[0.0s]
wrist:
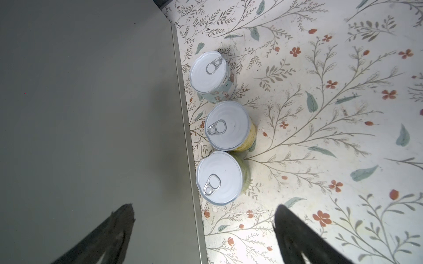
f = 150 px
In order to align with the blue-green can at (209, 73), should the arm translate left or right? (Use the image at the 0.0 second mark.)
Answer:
right
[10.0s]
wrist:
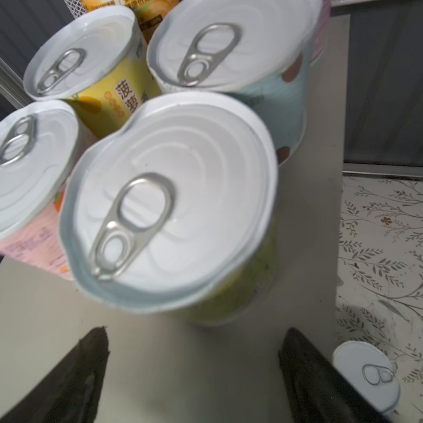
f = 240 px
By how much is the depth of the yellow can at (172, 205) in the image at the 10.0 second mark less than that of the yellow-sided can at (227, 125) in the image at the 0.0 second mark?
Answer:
6.3 inches
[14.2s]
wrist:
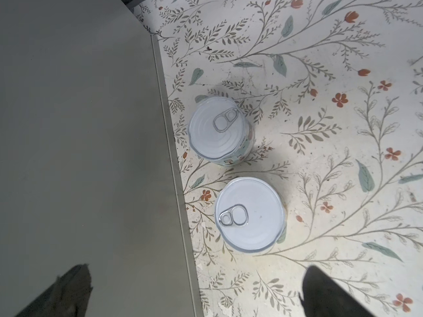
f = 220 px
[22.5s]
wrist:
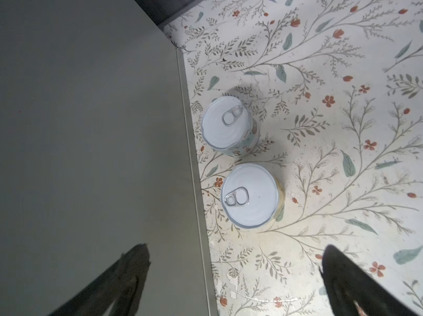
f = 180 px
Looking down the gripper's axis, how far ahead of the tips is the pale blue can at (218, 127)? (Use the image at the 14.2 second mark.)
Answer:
7.6 inches
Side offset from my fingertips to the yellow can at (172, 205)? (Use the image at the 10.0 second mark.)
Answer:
left by 0.2 inches
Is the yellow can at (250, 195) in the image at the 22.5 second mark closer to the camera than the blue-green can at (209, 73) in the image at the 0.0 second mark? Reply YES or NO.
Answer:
YES
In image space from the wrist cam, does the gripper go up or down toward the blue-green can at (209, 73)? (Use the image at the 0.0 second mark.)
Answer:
up
